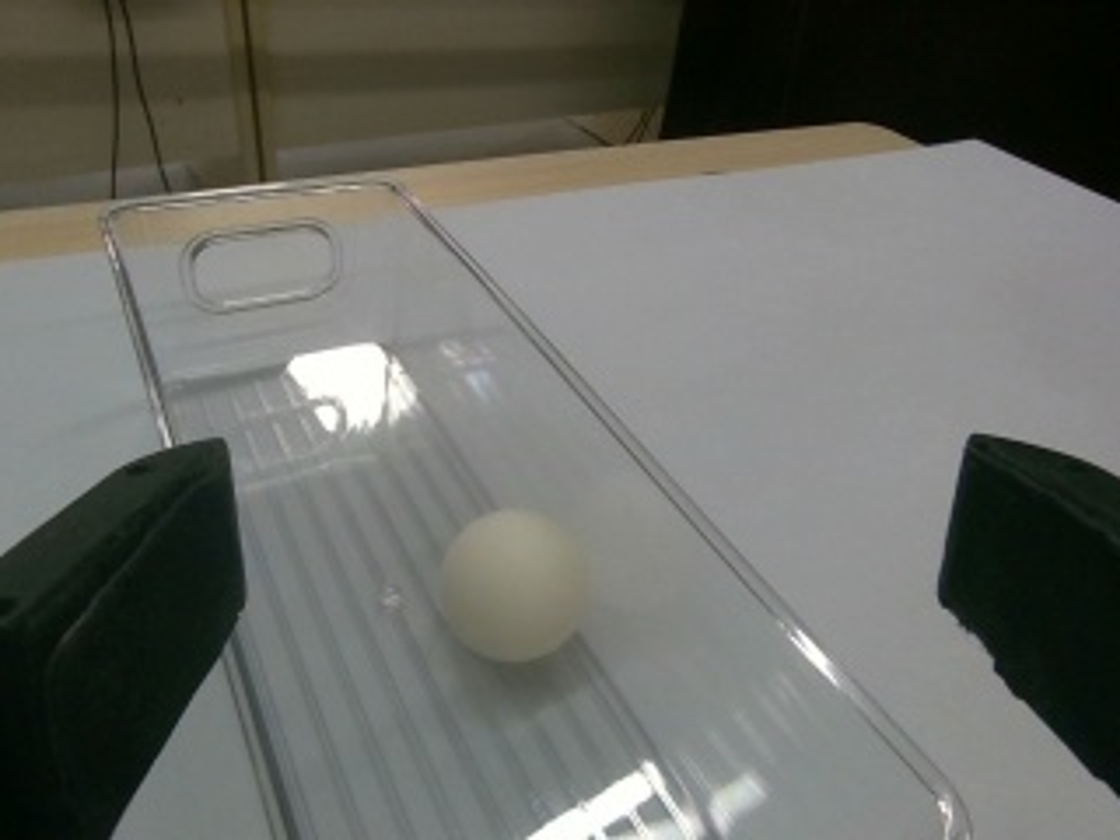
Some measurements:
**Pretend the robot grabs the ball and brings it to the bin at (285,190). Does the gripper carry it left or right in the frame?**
left

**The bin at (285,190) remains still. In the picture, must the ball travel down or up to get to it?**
up

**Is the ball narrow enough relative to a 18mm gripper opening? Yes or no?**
no

